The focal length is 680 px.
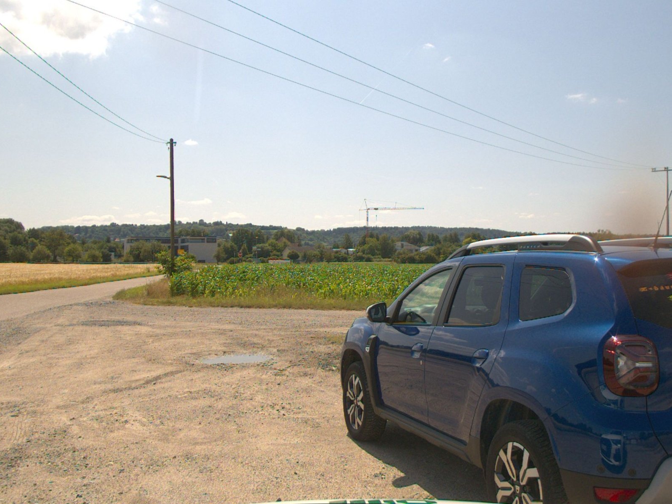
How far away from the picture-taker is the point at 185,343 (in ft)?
41.5

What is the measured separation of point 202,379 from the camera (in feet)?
29.6

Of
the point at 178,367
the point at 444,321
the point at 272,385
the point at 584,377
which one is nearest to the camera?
the point at 584,377

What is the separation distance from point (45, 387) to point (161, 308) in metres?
12.4

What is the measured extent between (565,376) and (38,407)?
6002 millimetres

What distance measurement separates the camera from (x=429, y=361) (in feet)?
15.6

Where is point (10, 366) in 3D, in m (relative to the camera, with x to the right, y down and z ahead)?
(-4.80, 1.60, 10.09)

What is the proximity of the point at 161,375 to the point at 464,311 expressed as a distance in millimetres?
5678

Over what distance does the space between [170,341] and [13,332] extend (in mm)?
3596

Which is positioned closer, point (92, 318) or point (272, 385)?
point (272, 385)

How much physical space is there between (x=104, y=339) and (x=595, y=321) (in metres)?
11.6

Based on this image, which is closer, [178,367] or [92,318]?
[178,367]

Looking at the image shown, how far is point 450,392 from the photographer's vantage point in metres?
4.58

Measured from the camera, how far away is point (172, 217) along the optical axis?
40957 millimetres

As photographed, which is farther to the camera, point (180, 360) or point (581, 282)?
point (180, 360)

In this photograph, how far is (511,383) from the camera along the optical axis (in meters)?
3.81

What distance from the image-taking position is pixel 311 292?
73.8 ft

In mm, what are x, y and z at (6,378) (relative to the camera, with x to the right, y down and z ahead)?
(-4361, 1597, 9045)

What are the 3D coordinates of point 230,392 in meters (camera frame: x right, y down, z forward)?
(-1.27, 1.62, 8.21)

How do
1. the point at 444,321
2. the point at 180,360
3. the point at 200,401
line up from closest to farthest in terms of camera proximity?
the point at 444,321 → the point at 200,401 → the point at 180,360

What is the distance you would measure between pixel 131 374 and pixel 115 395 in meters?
1.53

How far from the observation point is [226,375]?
9290 mm

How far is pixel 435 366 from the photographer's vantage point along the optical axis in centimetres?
471
